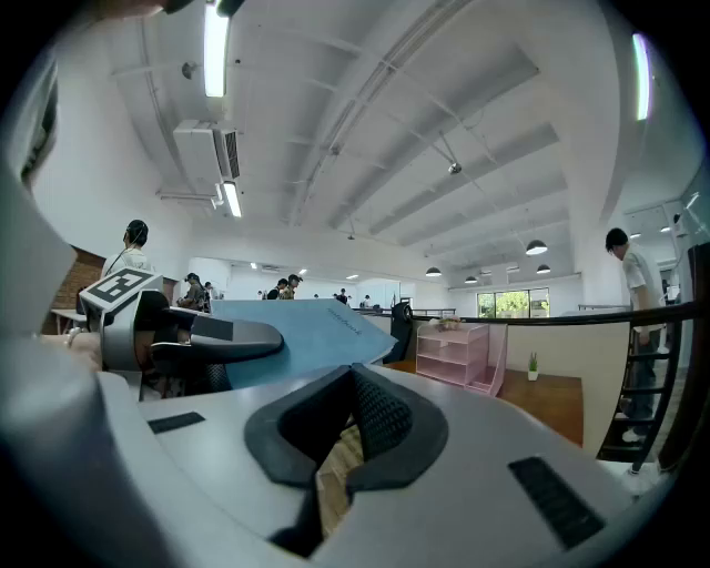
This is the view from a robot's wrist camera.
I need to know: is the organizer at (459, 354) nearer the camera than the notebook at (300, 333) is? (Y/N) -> N
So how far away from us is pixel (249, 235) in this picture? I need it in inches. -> 172.1
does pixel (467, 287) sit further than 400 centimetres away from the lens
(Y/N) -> Y
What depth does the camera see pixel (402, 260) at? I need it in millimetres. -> 6030
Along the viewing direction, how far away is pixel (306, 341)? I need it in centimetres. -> 17.2
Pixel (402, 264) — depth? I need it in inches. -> 237.8
